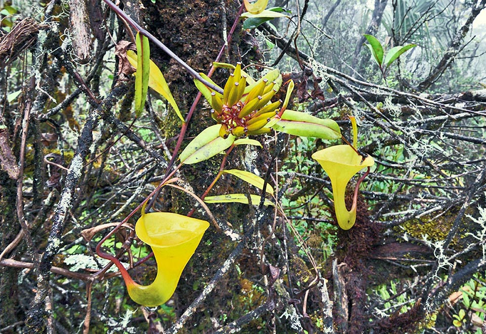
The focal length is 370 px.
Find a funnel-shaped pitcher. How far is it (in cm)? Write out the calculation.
Position in the image: (166, 253)
Opposite edges: (145, 305), (179, 215)
Apparent size = sqrt((179 - 145)^2 + (305 - 215)^2) = 96 px
Physical size ≈ 7.8 cm
Depth = focal length * physical size / apparent size = 370 * 7.8 / 96 = 30.1 cm
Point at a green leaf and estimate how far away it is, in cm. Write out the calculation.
Position in the image: (141, 73)
Opposite edges: (139, 115), (143, 35)
Apparent size = sqrt((143 - 139)^2 + (115 - 35)^2) = 80 px
Physical size ≈ 6.1 cm
Depth = focal length * physical size / apparent size = 370 * 6.1 / 80 = 28.2 cm
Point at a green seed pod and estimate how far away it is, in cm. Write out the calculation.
Position in the image: (266, 78)
Opposite edges: (244, 93), (279, 72)
Apparent size = sqrt((279 - 244)^2 + (93 - 72)^2) = 41 px
Physical size ≈ 3.9 cm
Depth = focal length * physical size / apparent size = 370 * 3.9 / 41 = 35.2 cm
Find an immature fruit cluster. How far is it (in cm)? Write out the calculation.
Position in the image: (245, 104)
Opposite edges: (219, 131), (280, 76)
Apparent size = sqrt((280 - 219)^2 + (131 - 76)^2) = 82 px
Physical size ≈ 6.5 cm
Depth = focal length * physical size / apparent size = 370 * 6.5 / 82 = 29.3 cm
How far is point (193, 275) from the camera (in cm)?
45.2
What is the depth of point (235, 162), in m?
0.459
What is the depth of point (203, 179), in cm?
45.1
